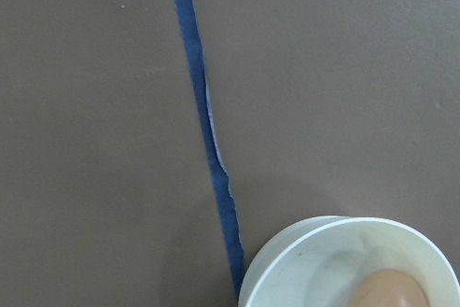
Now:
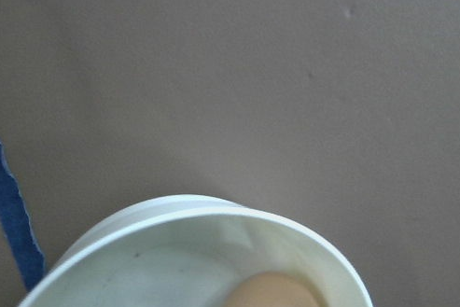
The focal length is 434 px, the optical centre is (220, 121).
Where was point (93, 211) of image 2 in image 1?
[277, 223]
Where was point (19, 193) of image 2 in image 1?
[235, 208]
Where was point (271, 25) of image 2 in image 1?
[391, 110]
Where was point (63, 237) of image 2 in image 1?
[258, 239]
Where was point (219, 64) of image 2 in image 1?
[358, 133]
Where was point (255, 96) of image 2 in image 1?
[379, 154]
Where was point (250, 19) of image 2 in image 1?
[378, 106]
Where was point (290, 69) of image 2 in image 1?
[401, 138]
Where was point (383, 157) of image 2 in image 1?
[458, 199]
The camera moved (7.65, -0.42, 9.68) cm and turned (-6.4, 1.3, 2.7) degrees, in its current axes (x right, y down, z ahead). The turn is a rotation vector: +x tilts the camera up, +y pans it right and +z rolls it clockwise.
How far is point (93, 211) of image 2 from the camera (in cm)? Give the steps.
In image 1: (277, 223)
Lens distortion: small
Without the rotation = (277, 223) rotated by (6.4, -1.3, -2.7) degrees = (270, 170)
Parallax in x = 270 - 93 = 177 px
Pixels from centre = 270 - 220 = 50 px
Depth = (focal length · move right - pixels from centre · move ahead) / parallax = (434 · 7.65 - 50 · 9.68) / 177 = (3320.1 - 484) / 177 = 2836.1 / 177 = 16.0 cm
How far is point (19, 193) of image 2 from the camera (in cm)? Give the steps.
In image 1: (235, 208)
Lens distortion: small
Without the rotation = (235, 208) rotated by (6.4, -1.3, -2.7) degrees = (228, 158)
Parallax in x = 228 - 19 = 209 px
Pixels from centre = 228 - 220 = 8 px
Depth = (focal length · move right - pixels from centre · move ahead) / parallax = (434 · 7.65 - 8 · 9.68) / 209 = (3320.1 - 77.44) / 209 = 3242.66 / 209 = 15.5 cm
